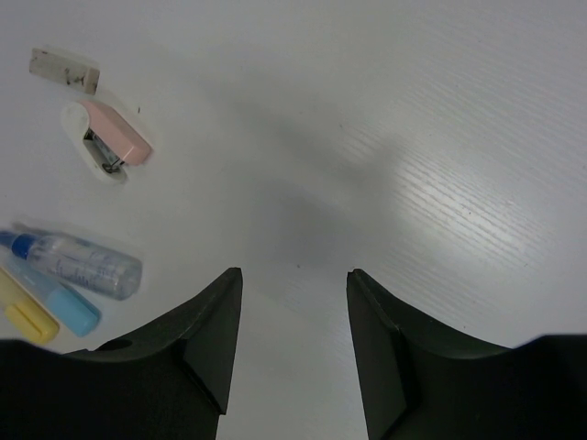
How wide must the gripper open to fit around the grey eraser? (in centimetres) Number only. 2.6
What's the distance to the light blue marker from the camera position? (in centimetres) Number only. 31.1
